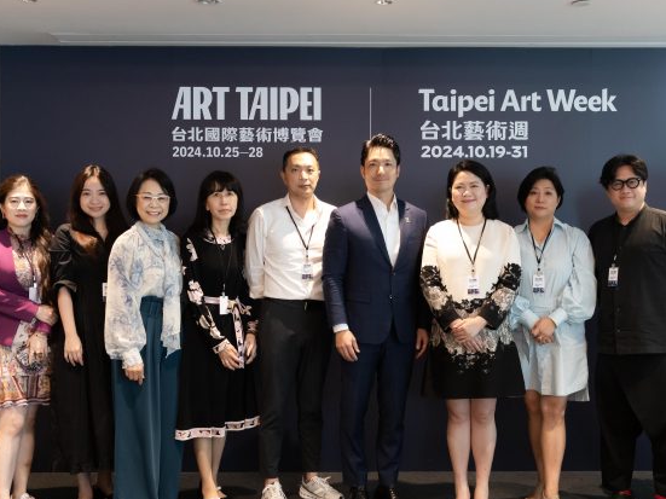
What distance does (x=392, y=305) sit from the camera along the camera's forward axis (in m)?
3.63

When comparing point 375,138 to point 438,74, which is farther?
point 438,74

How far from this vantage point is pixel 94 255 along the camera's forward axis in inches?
143

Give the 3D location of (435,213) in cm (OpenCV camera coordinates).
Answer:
(58, -21, 445)

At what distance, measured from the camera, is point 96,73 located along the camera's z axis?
4.47 m

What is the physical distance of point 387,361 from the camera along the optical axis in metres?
3.68

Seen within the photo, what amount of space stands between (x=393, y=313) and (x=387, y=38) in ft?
5.32

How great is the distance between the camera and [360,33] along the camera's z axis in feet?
13.9

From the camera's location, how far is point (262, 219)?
3.82 m

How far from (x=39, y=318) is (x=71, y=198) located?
0.57 meters

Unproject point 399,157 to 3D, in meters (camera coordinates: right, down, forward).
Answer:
(0.34, -0.48, 4.05)

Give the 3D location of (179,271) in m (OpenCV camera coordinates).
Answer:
(-0.70, 0.10, 3.60)

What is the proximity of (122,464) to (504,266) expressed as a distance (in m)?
1.93

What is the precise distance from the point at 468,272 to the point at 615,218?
83 cm

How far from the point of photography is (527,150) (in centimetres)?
446

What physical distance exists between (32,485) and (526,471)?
109 inches

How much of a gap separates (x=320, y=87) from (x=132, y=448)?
7.24 feet

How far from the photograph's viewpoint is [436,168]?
4.44 metres

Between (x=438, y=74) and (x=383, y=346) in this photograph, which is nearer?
(x=383, y=346)

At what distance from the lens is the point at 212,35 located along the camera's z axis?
4322 mm
